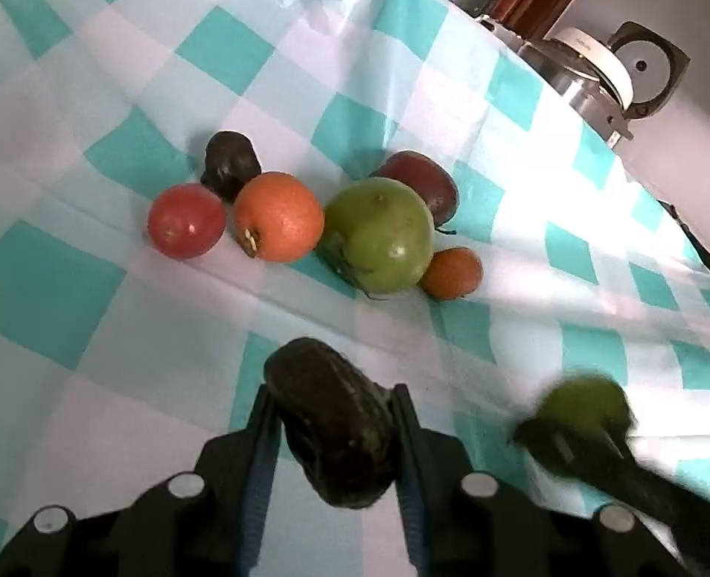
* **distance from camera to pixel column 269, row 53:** 11.3 in
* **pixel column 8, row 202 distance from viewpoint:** 5.9 in
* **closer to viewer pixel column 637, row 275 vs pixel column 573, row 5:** pixel column 637, row 275
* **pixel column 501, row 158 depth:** 13.8 in
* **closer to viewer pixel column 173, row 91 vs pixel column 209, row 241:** pixel column 209, row 241
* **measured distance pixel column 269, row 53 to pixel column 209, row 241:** 6.8 in
